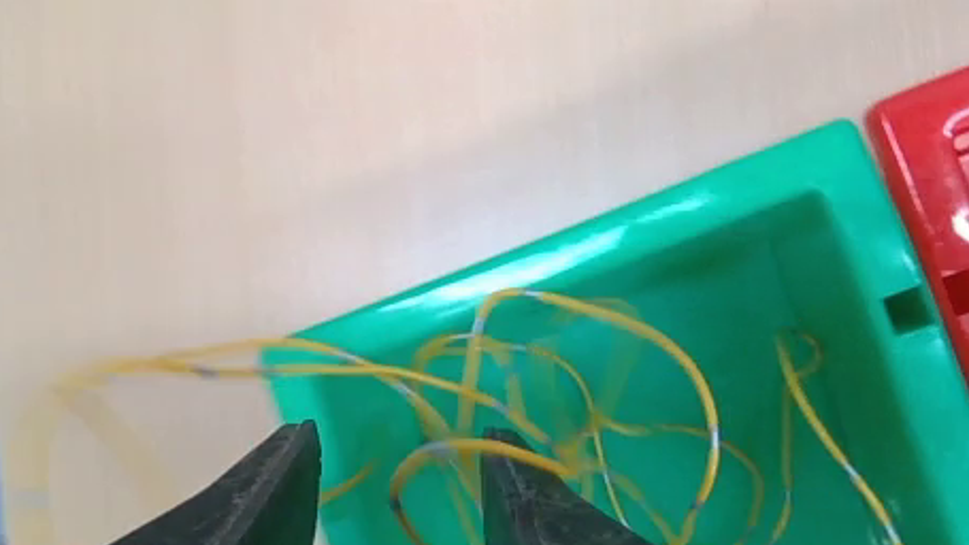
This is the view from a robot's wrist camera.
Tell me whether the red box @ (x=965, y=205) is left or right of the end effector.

My answer: right.

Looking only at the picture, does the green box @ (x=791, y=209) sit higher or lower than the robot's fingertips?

In the picture, the green box @ (x=791, y=209) appears higher than the robot's fingertips.

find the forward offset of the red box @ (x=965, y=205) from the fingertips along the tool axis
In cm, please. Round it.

3 cm forward.

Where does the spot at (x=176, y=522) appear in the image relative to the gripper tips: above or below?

In the image, the spot at (x=176, y=522) is below the gripper tips.

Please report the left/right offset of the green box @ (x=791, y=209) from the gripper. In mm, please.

Something like 73 mm right.

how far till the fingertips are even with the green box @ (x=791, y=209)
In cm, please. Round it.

It's 4 cm.

